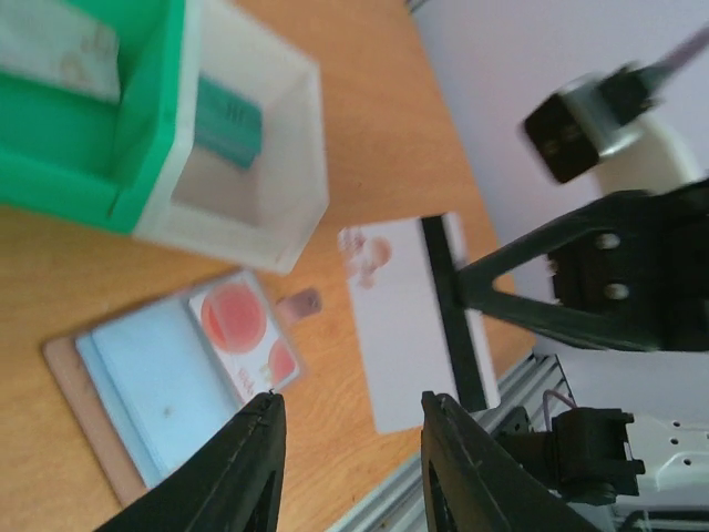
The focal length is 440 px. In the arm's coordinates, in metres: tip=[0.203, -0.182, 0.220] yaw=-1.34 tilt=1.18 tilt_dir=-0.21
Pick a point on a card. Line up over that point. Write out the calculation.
Card: pixel (410, 327)
Going straight down, the gripper lands at: (62, 470)
Gap right in the picture: about 0.066 m
Gap up in the picture: about 0.050 m
Picture right, in the arm's axes = (cos(yaw), sin(yaw)) = (cos(-1.34), sin(-1.34)) = (0.229, -0.973)
Picture up, in the arm's axes = (-sin(yaw), cos(yaw)) = (0.973, 0.229)
Move = gap right * picture right + gap up * picture up = 0.066 * (0.229, -0.973) + 0.050 * (0.973, 0.229) = (0.064, -0.053) m
Target = tip + move = (0.203, -0.182) + (0.064, -0.053) = (0.267, -0.235) m
Distance to move = sqrt(0.064^2 + (-0.053)^2) = 0.083 m
Lined up before the move (within 0.02 m)? 0.083 >= 0.02, so no
